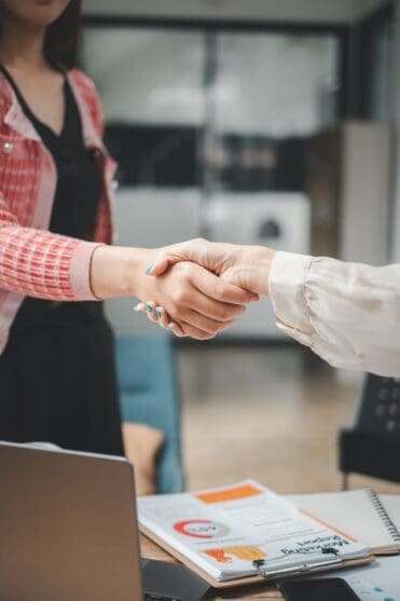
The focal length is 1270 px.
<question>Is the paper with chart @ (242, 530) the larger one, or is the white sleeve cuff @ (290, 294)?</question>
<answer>That's the paper with chart.</answer>
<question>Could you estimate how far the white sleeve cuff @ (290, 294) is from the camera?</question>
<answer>Somewhere near 4.7 feet.</answer>
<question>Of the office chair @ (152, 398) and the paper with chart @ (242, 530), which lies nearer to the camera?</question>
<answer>The paper with chart is closest.</answer>
